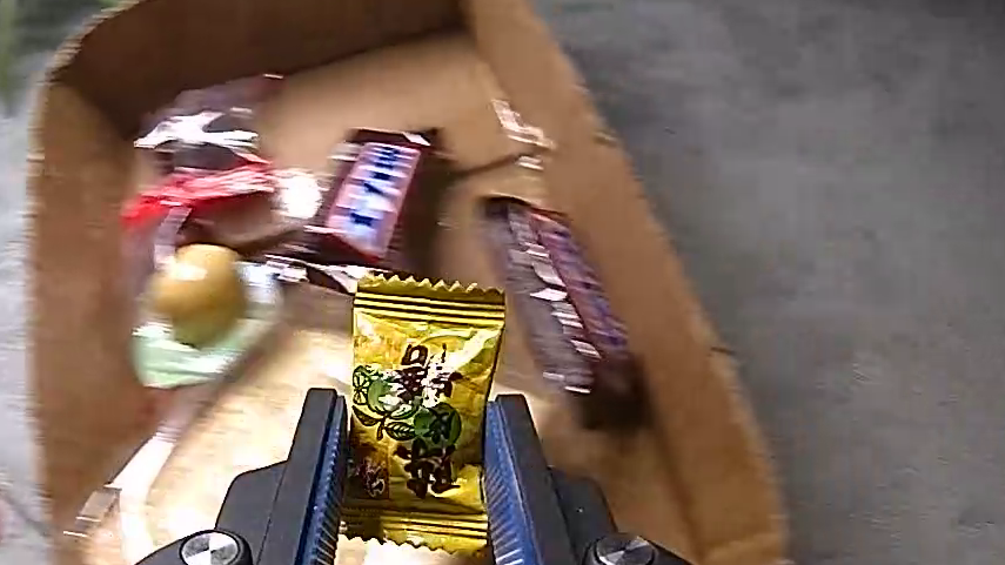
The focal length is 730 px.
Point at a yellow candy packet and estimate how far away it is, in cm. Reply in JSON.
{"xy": [427, 404], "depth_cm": 12.4}
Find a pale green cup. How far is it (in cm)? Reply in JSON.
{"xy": [198, 298], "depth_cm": 19.7}
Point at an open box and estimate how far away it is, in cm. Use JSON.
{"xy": [72, 193], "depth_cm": 24.3}
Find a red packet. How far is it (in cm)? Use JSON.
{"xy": [192, 193], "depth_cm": 23.4}
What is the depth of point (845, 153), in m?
0.251
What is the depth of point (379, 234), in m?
0.213
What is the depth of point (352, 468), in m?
0.123
